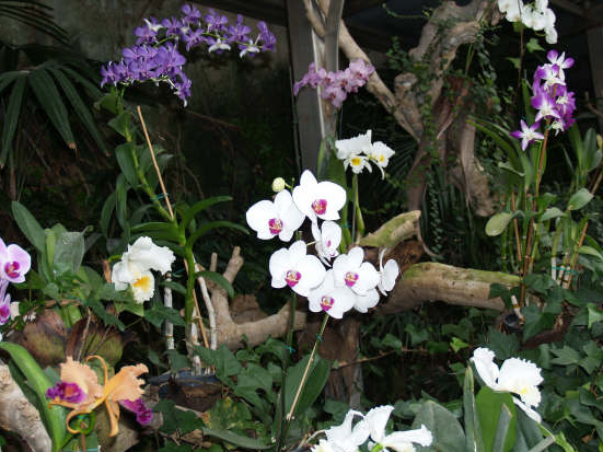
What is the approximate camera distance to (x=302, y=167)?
2405 mm

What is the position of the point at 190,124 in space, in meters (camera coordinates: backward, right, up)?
(-3.34, -0.63, 0.58)

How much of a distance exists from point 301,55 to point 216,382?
1.41 m

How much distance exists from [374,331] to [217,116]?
5.04 ft

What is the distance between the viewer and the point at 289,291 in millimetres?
2319

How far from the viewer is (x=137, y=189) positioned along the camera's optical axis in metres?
1.55

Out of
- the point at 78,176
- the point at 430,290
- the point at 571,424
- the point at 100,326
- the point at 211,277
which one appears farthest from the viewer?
the point at 78,176

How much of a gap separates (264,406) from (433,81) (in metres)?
1.54

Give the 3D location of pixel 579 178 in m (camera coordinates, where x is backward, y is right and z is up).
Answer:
(-1.86, 0.88, 0.15)

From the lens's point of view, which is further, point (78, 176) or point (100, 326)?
point (78, 176)

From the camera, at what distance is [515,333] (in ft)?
5.20

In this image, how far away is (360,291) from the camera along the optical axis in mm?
978

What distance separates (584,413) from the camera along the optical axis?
1197 mm

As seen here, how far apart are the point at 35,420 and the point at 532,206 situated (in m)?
1.40

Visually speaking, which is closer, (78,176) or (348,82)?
(348,82)

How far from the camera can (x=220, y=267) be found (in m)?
2.60

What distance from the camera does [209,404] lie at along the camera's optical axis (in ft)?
4.33

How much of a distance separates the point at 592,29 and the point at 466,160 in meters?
2.45

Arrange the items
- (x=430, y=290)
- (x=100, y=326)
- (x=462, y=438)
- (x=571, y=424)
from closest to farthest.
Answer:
(x=462, y=438) → (x=100, y=326) → (x=571, y=424) → (x=430, y=290)

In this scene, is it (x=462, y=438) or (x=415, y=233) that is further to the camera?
(x=415, y=233)

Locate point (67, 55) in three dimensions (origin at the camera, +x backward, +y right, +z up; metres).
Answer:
(-2.06, -0.82, 0.59)

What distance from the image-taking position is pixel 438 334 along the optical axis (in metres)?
2.79

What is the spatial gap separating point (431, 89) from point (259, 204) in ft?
5.19
